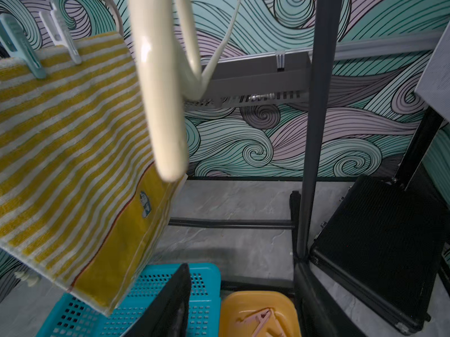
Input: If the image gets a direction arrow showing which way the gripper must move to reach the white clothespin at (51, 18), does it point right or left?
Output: left
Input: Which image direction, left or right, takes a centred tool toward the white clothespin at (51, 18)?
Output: left
